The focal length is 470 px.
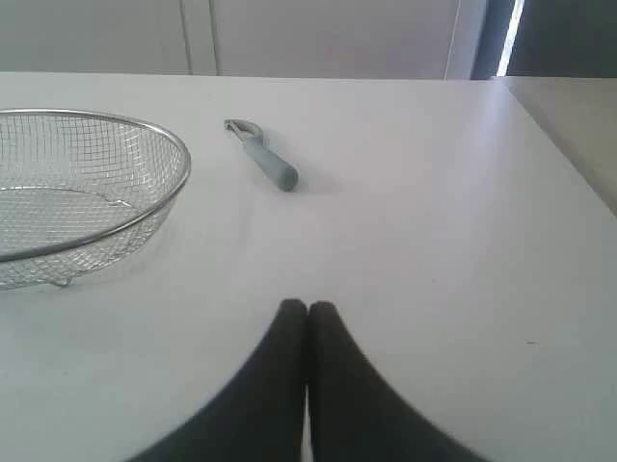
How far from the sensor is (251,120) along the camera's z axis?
0.580m

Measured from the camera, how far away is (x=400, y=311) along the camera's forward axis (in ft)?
1.068

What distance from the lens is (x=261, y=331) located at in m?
0.310

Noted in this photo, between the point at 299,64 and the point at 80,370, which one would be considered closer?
the point at 80,370

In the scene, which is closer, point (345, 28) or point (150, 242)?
point (150, 242)

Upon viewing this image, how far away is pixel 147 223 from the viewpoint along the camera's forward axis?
1.063 ft

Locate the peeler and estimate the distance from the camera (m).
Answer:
(263, 153), 0.486 m

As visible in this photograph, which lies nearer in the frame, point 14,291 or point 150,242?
point 14,291

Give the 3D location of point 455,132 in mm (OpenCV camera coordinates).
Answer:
(172, -92, 554)

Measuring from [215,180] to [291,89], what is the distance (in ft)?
0.845

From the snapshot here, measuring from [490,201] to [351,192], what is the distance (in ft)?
0.414

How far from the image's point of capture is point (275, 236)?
39.3 centimetres

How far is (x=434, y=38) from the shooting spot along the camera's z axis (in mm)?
889

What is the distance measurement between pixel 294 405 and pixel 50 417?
243 millimetres

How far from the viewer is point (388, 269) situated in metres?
0.361

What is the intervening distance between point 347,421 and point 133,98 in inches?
25.07

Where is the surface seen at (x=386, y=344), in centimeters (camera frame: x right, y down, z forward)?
(5.0, 8.4, 30.2)

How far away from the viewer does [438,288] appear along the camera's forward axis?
0.343 m
